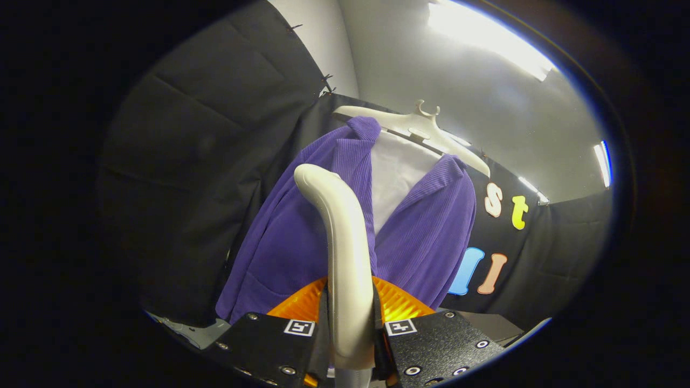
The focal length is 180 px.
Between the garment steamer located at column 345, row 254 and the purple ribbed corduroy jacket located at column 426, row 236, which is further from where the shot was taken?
purple ribbed corduroy jacket

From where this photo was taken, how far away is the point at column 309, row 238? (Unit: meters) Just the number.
0.248

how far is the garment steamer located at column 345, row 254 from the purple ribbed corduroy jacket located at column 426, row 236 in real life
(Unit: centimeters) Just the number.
17.1

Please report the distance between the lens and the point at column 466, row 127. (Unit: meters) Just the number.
2.193

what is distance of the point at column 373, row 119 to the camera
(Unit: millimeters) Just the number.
310

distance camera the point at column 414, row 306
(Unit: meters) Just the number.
0.083

